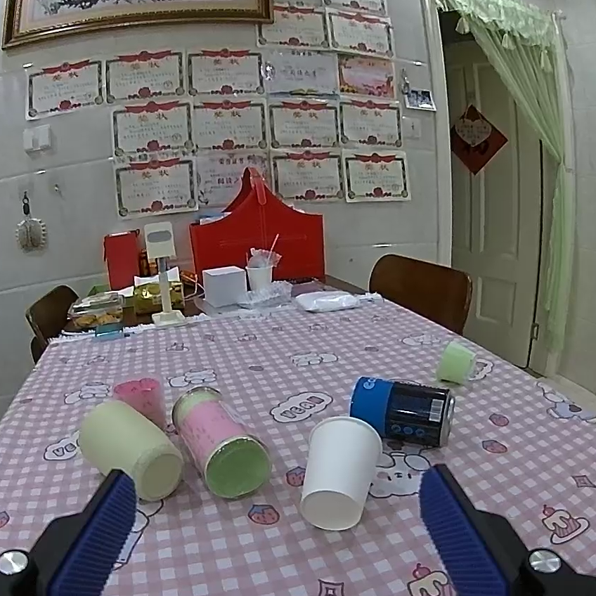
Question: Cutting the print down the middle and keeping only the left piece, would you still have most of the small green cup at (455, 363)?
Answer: No.

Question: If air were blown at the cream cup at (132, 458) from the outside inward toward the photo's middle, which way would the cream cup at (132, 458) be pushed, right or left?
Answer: Right.

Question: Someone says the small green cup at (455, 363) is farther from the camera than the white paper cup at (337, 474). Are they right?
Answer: Yes.

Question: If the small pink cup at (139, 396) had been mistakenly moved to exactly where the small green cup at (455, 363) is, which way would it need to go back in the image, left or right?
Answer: Left.

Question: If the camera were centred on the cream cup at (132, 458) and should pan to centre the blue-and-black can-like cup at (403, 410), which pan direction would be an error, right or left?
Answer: Left.

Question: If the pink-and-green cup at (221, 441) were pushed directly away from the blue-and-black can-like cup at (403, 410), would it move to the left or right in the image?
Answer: Left.

